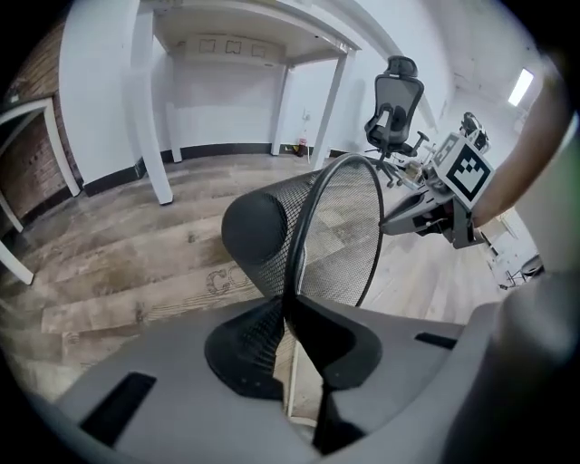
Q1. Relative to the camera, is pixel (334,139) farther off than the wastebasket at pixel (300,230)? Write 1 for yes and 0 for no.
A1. 1

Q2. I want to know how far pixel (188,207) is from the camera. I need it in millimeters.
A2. approx. 468 millimeters

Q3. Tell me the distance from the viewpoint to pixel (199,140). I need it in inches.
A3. approx. 29.1 inches

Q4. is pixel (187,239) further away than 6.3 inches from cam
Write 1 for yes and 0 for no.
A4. 1

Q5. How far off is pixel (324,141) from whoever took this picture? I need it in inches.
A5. approx. 23.6 inches

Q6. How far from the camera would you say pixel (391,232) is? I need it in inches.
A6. approx. 7.6 inches

